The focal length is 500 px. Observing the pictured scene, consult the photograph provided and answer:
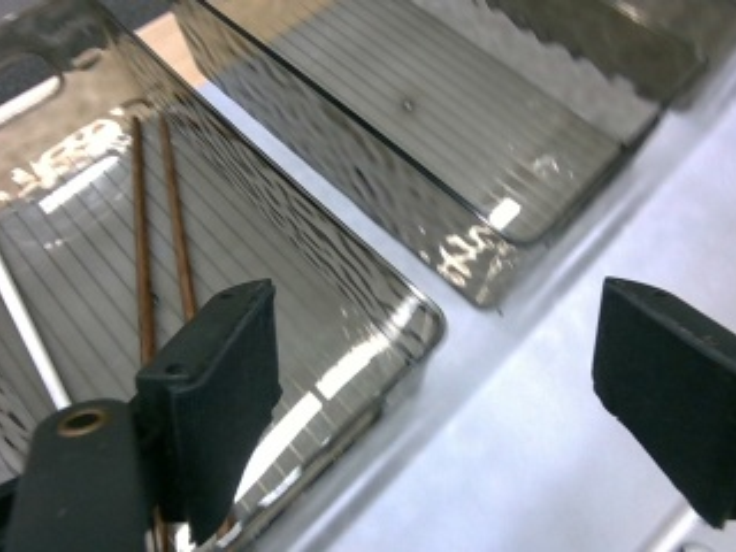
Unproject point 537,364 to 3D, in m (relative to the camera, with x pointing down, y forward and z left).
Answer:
(0.045, 0.249, -0.086)

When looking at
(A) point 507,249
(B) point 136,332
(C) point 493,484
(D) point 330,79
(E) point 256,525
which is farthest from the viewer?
(D) point 330,79

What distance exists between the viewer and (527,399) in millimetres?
242

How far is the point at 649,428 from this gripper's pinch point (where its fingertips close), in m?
0.048

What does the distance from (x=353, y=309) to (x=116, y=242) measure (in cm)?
13.7

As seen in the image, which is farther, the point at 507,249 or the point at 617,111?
the point at 617,111

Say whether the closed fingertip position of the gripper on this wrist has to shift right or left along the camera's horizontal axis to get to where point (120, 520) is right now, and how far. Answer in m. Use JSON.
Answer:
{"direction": "left", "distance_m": 0.041}

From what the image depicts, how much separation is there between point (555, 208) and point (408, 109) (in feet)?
0.368

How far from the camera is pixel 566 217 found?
201 millimetres

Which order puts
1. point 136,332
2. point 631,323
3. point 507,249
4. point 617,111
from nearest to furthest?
point 631,323 → point 507,249 → point 136,332 → point 617,111

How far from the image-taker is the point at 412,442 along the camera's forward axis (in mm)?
235

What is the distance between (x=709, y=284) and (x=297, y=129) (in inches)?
9.63

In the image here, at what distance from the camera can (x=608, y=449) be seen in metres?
0.231

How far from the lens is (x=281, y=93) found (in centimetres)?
26.2

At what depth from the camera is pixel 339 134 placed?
244mm

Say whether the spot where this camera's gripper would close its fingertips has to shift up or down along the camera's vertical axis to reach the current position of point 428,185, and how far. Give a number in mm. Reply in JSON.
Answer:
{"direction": "up", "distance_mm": 46}

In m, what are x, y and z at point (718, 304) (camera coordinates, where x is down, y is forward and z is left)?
(0.016, 0.260, -0.192)

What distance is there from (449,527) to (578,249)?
0.531 feet

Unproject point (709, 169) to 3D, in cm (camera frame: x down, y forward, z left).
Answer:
(-6.7, 29.7, -21.3)

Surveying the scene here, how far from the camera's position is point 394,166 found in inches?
8.81

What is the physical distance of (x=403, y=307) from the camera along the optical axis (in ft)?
0.654

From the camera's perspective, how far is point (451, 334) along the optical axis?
0.843 ft

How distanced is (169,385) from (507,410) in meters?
0.203

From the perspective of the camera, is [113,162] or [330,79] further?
[330,79]

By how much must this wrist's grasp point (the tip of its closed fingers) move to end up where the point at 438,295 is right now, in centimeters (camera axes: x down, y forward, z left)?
(0.3, 15.4, -2.2)

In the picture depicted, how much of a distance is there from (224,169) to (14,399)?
152 millimetres

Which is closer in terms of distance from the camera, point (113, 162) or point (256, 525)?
point (256, 525)
